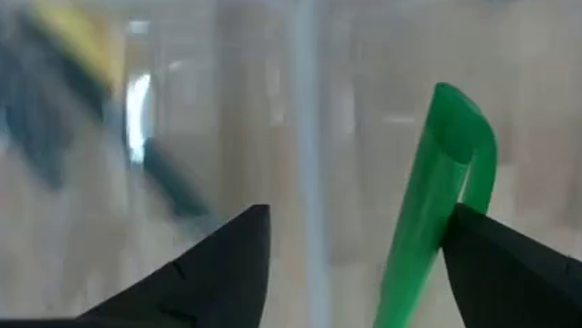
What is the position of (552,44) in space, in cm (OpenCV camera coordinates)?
(11.7, -5.3, 18.9)

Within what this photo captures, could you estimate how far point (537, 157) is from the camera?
0.195 meters

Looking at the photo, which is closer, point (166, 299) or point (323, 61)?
point (166, 299)

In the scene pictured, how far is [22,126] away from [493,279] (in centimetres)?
19.5

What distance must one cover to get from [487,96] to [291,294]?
0.125 metres

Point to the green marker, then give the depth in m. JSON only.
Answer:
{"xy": [427, 216], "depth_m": 0.104}

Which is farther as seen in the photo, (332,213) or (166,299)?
(332,213)

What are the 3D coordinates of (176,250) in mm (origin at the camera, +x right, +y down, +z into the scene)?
(-50, 38, 203)

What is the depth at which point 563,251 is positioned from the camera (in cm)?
20.0

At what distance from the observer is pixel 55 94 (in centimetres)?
19.6

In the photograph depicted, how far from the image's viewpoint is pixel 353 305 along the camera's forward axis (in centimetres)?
20.5

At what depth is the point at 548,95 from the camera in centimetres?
19.2

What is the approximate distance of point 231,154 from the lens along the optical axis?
19.8 centimetres

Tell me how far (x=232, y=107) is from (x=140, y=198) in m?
0.057

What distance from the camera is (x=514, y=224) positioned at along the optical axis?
0.199 m

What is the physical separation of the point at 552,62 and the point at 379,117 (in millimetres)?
82

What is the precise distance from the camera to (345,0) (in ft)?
0.619
